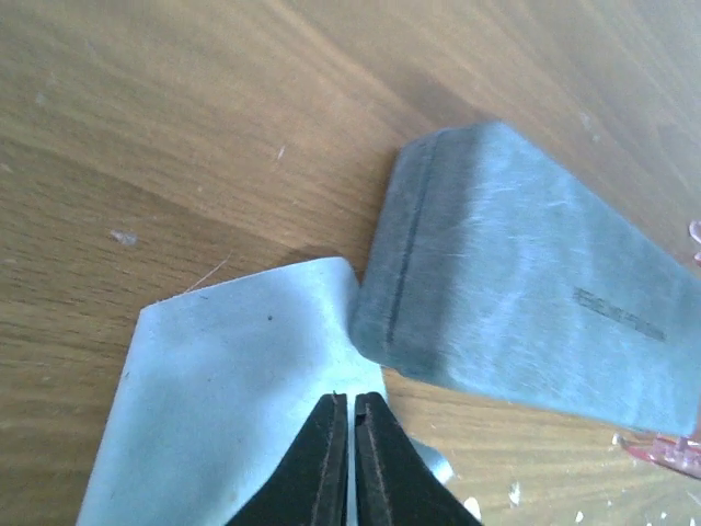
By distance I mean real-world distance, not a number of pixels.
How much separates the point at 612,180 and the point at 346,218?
0.16 meters

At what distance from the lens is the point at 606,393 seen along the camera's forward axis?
129mm

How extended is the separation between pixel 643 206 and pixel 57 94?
10.11 inches

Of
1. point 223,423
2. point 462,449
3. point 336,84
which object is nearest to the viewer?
point 223,423

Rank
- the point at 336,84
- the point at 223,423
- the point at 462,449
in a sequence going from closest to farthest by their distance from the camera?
the point at 223,423 < the point at 336,84 < the point at 462,449

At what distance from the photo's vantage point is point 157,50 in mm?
89

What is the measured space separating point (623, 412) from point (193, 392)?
0.428 ft

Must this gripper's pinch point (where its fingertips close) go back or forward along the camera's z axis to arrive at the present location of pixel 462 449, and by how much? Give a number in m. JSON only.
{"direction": "forward", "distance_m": 0.049}

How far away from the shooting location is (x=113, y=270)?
85mm

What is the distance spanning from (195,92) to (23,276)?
0.05 meters

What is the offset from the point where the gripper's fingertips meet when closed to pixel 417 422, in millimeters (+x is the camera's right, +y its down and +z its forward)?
(20, 13, 37)

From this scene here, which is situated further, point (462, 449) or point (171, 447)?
point (462, 449)

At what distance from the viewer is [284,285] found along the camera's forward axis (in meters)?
0.10

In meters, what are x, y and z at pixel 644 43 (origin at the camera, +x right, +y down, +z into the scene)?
(0.158, -0.120, 0.227)

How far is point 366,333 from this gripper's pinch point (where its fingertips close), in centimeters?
2.2

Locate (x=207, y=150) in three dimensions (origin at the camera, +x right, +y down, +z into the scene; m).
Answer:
(-0.031, -0.026, 0.095)

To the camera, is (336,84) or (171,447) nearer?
(171,447)

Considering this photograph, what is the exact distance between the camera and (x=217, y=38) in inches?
3.80

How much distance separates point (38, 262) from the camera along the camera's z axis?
7.8cm

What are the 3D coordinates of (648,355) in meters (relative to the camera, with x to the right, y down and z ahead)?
(0.104, 0.030, 0.147)

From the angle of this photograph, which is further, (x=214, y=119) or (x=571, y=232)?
(x=571, y=232)

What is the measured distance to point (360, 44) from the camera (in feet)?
0.39

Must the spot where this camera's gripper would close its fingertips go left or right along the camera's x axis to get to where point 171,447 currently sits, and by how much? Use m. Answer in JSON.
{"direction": "left", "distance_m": 0.036}

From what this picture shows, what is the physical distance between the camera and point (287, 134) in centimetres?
10.7

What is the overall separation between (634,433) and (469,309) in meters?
0.19

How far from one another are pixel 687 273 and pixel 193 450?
0.19m

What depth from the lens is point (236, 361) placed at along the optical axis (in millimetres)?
96
